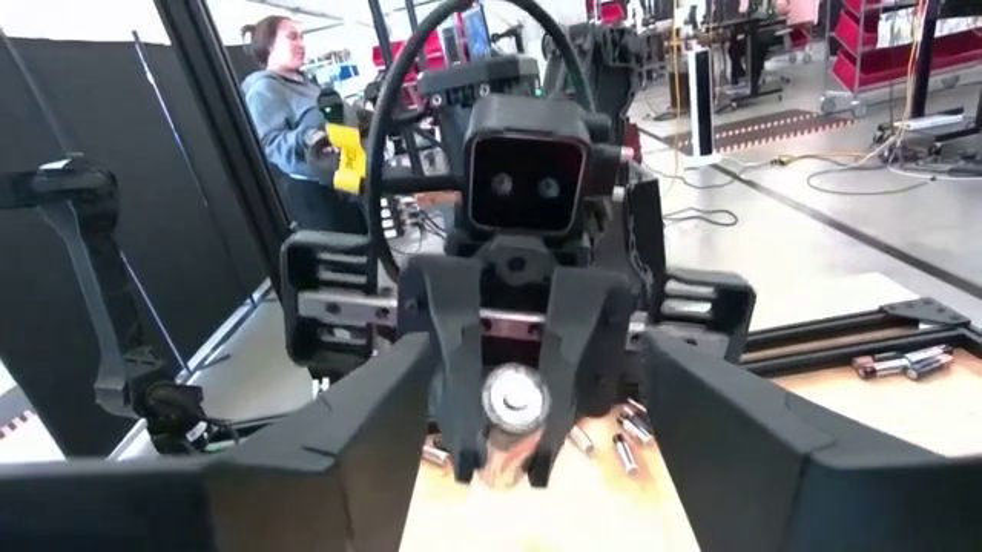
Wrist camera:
how far sideways is the small silvery cylindrical battery near x=516, y=391 from the tool tip
In centimetres, please. Answer in JSON. Count right as positive. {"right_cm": -0.5}
Camera distance of the small silvery cylindrical battery near x=516, y=391? In centimetres, please. Answer in JSON. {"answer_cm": 9.7}
